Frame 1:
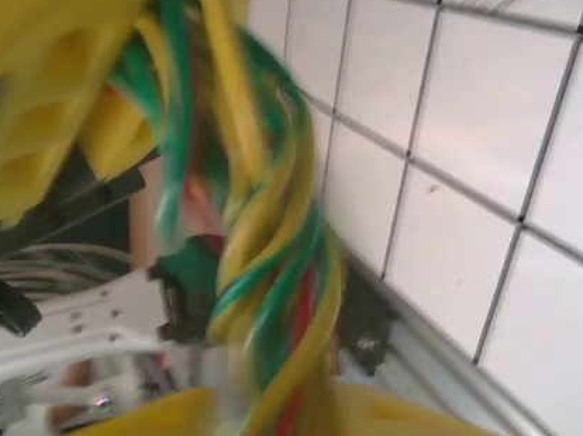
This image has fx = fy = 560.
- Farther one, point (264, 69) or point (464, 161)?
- Point (464, 161).
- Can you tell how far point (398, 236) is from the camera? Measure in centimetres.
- 40.8 cm.
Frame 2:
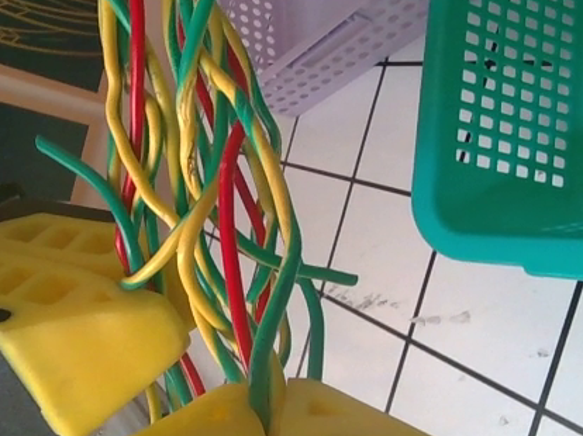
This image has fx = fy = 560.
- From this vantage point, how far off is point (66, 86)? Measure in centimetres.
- 68.6 cm.
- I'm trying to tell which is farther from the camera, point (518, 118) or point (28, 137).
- Point (28, 137).
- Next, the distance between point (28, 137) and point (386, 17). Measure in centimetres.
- 48.3 cm.
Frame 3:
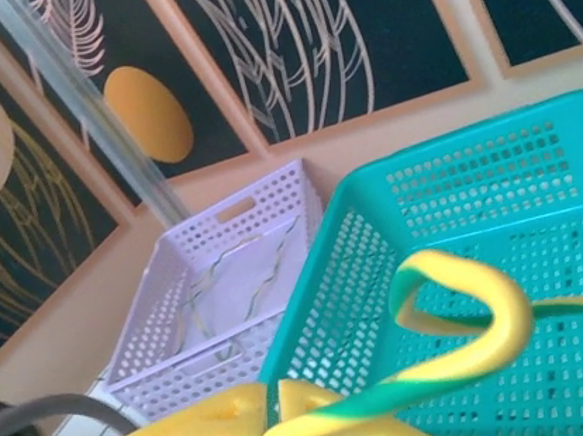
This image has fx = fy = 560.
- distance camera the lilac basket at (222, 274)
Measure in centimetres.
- 81.7 cm.
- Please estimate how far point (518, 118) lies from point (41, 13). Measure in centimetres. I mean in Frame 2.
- 58.2 cm.
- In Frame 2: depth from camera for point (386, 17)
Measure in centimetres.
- 40.3 cm.
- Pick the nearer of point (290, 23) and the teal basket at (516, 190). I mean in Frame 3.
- The teal basket at (516, 190).
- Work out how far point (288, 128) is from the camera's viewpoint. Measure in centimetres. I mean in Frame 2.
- 55.4 cm.
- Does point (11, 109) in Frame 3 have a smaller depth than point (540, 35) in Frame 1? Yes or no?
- No.
